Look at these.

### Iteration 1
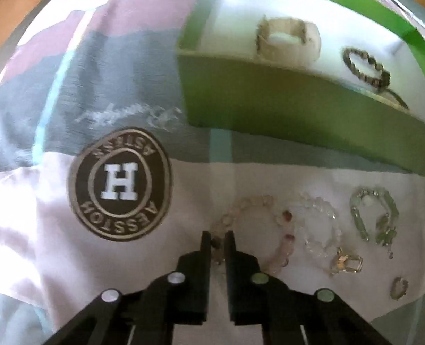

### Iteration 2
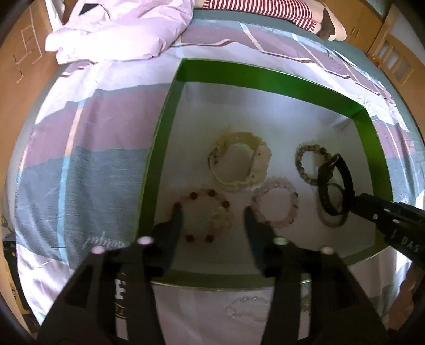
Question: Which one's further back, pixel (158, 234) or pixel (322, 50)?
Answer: Pixel (322, 50).

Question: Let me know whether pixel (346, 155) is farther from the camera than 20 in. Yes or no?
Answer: No.

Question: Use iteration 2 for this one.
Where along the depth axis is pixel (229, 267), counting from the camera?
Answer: Around 5.6 in.

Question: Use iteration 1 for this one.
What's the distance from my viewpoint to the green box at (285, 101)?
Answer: Around 4.3 in.

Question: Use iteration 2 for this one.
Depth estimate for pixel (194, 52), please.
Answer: Around 10.9 in.

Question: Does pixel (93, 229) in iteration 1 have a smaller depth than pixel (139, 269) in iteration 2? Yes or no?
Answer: No.

